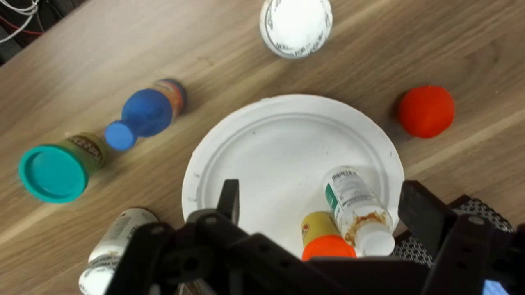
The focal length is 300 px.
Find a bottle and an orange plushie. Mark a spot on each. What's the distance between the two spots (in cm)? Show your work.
Bottle: at (363, 219), depth ≈ 23.5 cm
Orange plushie: at (425, 114), depth ≈ 24.7 cm
Gap in the image plane ≈ 10.0 cm
Depth gap = 24.7 − 23.5 = 1.2 cm
Total distance = √(gap in the image plane² + depth gap²) = √(10.0² + 1.2²) = 10.1 cm
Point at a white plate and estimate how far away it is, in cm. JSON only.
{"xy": [296, 134], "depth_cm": 28.8}
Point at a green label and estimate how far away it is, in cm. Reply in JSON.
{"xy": [329, 193], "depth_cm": 28.6}
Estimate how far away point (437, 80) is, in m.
0.275
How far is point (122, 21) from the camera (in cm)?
25.1
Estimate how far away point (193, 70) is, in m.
0.267
